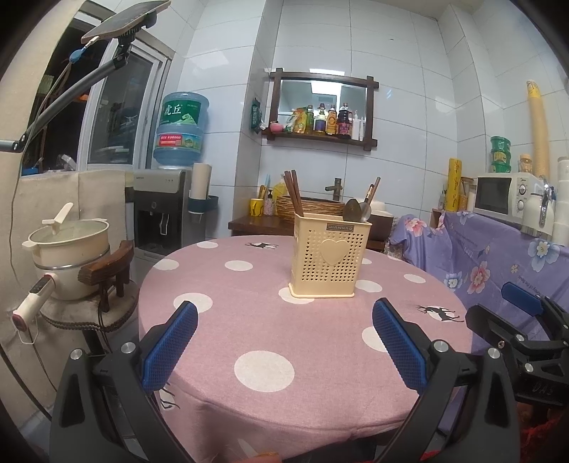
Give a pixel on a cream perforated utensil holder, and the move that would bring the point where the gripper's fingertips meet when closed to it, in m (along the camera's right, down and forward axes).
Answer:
(328, 255), offset (0.080, -0.005, 0.262)

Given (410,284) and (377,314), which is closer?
(377,314)

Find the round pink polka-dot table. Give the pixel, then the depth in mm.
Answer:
[248, 320], 319 mm

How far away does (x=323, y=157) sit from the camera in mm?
1385

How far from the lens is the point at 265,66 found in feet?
3.79

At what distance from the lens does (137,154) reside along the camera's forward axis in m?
0.93

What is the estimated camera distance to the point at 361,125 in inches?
48.59

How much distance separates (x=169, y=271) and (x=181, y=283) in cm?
6.7

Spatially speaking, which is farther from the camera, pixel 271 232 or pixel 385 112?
pixel 385 112

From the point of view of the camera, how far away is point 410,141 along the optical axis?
1.25 meters

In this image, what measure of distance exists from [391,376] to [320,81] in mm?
1660

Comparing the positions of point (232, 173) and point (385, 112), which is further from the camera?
point (385, 112)

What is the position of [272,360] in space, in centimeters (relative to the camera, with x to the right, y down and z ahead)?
(-1.6, 15.0, 24.1)

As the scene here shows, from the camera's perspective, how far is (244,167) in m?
1.21

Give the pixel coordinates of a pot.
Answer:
[67,242]

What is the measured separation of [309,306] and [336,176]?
3.915 feet

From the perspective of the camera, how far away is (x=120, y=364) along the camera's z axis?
0.05 m

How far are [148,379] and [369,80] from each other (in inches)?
67.92

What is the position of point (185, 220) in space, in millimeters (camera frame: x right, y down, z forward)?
(-476, -86, 964)

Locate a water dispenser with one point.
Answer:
(162,210)

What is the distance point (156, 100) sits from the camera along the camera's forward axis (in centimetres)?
91.1
